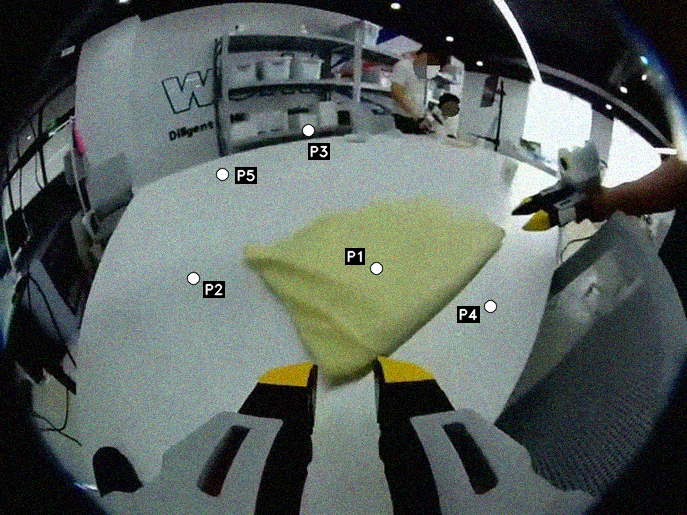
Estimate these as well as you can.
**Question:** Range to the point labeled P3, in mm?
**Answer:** 2176

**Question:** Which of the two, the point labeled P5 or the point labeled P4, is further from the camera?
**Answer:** point labeled P5

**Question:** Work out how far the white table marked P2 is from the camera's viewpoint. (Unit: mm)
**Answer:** 248

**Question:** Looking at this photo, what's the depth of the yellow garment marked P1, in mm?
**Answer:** 268

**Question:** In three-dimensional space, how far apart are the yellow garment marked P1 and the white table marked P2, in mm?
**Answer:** 236

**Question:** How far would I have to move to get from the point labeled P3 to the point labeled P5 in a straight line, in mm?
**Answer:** 1901

